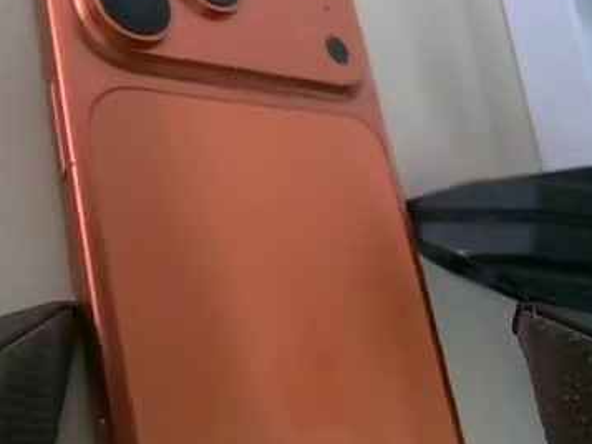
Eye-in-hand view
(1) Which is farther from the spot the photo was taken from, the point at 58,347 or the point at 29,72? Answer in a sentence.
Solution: Of the point at 58,347 and the point at 29,72, the one farther from the camera is the point at 29,72.
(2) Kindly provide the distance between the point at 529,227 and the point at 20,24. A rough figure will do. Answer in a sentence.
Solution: The point at 529,227 and the point at 20,24 sit about 0.11 m from each other.
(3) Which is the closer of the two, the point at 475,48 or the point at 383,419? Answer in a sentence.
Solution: Of the point at 475,48 and the point at 383,419, the one in front from the camera's view is the point at 383,419.
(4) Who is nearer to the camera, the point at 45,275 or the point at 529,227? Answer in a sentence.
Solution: Of the point at 45,275 and the point at 529,227, the camera is closer to the point at 45,275.
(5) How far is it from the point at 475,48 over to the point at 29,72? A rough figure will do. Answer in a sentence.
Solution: distance from the point at 475,48 to the point at 29,72 is roughly 0.14 m
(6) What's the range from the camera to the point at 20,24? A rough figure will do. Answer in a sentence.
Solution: Seen from the camera, the point at 20,24 lies at a depth of 0.11 m.
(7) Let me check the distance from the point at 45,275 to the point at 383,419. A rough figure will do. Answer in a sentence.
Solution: The Euclidean distance from the point at 45,275 to the point at 383,419 measures 0.06 m.
